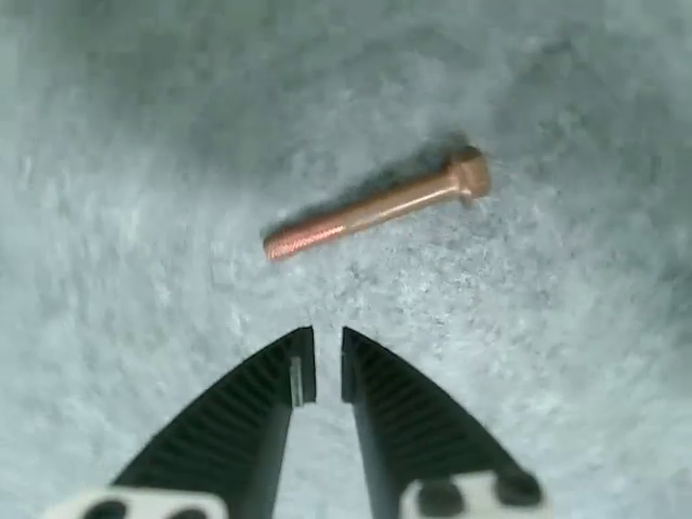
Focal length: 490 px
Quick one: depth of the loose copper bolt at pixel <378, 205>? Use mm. 164 millimetres or so.
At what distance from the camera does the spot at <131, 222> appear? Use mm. Close to 163 millimetres.
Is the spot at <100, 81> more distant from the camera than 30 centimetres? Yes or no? no
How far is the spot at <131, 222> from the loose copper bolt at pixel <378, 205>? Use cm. roughly 8.3 centimetres
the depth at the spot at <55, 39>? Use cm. 14.0 centimetres, roughly.
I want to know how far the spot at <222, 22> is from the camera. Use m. I'd say 0.140 metres.
